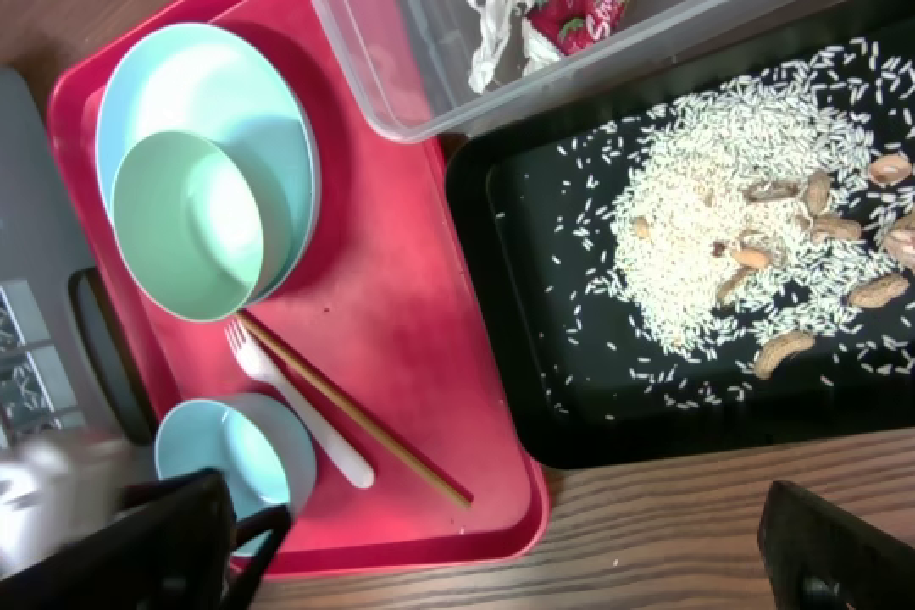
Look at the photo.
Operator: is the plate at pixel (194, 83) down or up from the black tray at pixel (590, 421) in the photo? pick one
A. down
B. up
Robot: B
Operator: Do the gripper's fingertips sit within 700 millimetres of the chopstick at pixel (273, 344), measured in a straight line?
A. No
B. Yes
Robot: B
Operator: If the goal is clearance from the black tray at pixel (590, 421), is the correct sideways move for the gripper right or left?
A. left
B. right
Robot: A
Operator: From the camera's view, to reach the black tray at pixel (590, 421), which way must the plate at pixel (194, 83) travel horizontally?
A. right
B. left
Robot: A
